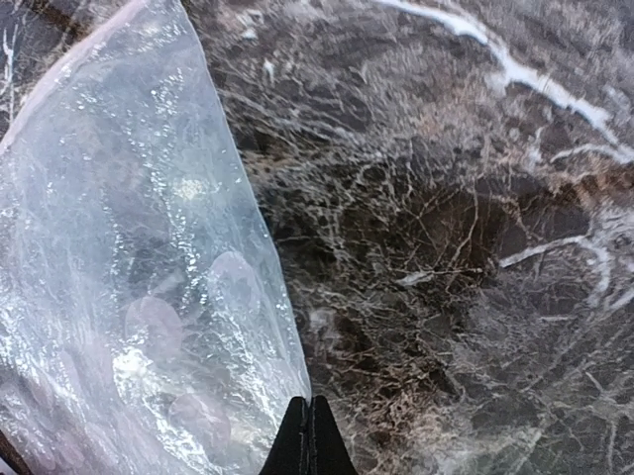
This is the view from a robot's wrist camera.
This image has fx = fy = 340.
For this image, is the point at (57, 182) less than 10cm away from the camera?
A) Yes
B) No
B
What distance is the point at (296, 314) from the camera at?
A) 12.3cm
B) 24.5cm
A
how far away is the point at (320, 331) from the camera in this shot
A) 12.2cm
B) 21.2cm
A
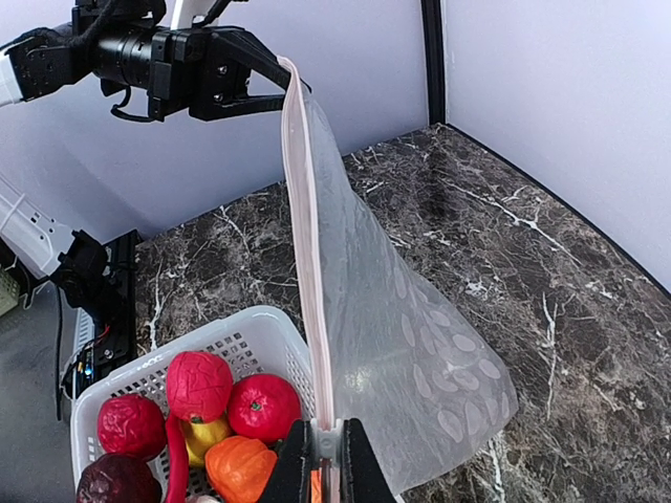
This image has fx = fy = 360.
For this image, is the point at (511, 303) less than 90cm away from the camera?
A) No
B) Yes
B
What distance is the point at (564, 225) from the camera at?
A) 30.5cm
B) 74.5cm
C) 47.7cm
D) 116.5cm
C
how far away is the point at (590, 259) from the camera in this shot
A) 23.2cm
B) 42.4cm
B
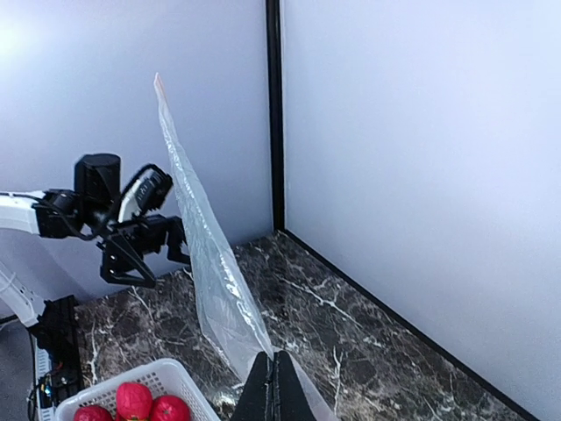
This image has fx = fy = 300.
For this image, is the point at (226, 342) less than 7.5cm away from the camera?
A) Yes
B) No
B
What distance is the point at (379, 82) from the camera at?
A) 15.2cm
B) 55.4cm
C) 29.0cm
B
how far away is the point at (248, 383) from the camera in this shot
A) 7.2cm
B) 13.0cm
A
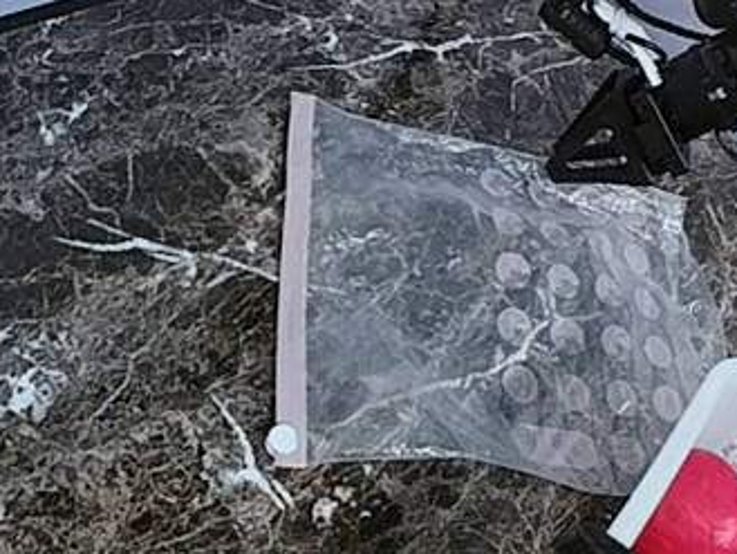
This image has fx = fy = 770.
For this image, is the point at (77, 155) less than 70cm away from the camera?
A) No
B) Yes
B
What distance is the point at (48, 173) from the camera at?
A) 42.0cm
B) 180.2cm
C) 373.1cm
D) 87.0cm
A
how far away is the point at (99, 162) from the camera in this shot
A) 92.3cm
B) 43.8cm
B
